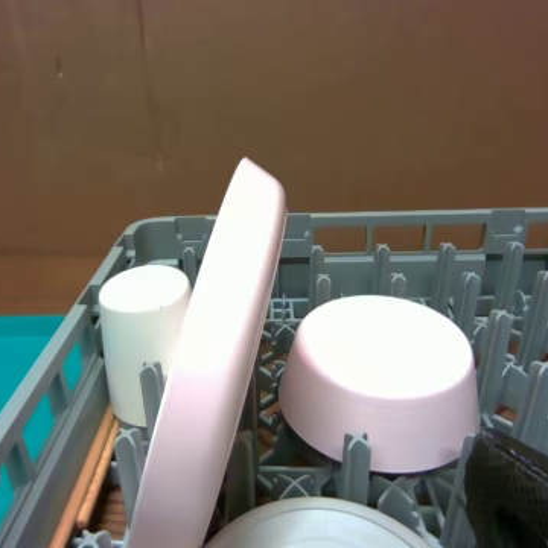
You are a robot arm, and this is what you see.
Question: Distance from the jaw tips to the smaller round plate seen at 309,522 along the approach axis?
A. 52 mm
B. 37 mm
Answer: A.

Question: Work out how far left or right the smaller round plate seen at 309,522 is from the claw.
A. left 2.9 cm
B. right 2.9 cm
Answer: B.

